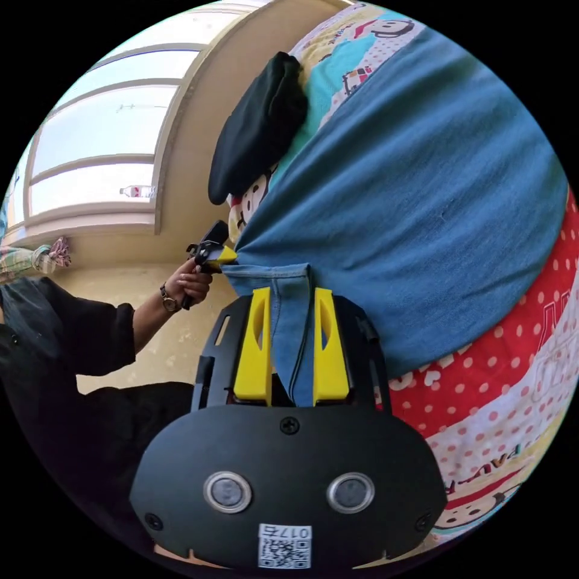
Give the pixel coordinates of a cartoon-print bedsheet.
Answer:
[512,373]

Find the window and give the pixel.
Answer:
[90,162]

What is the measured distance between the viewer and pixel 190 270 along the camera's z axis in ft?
1.04
